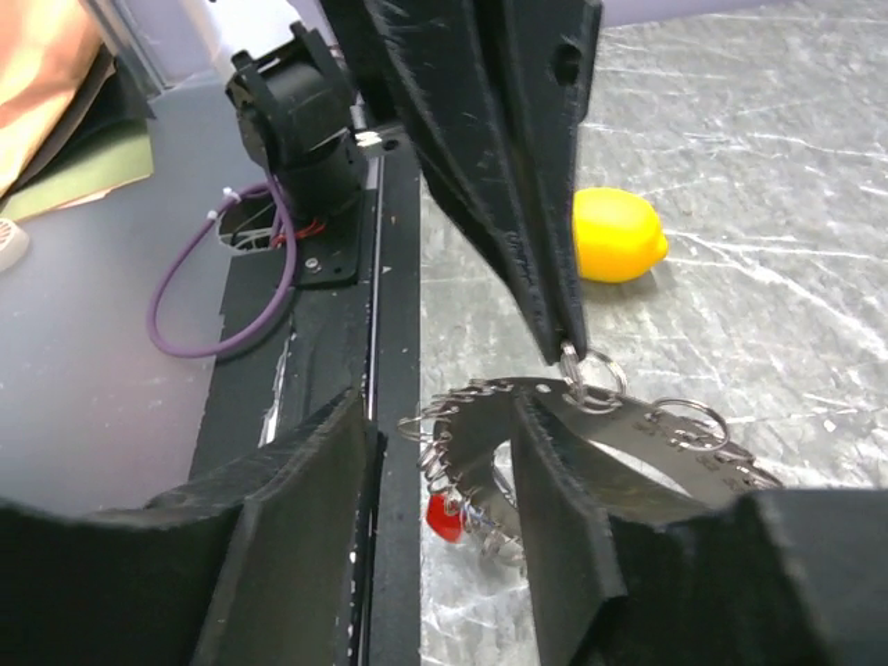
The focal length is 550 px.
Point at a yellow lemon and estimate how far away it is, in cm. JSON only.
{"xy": [620, 242], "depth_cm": 37.3}
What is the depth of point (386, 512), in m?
0.34
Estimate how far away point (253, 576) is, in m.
0.07
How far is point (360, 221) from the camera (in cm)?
48.1
